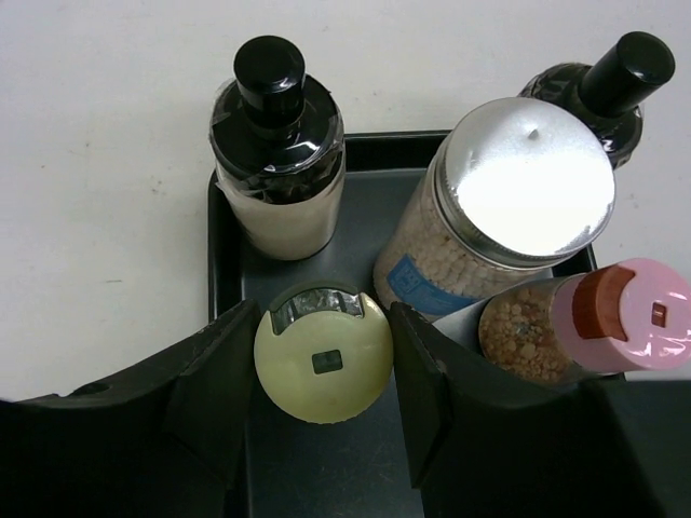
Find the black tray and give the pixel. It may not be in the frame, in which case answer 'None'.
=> (221,243)
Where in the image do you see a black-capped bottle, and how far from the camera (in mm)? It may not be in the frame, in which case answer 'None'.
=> (276,162), 172 millimeters
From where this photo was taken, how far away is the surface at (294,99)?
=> approx. 153 millimeters
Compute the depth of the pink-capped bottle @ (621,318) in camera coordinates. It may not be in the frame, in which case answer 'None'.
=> approx. 169 millimeters
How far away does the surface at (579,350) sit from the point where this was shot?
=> approx. 183 millimeters
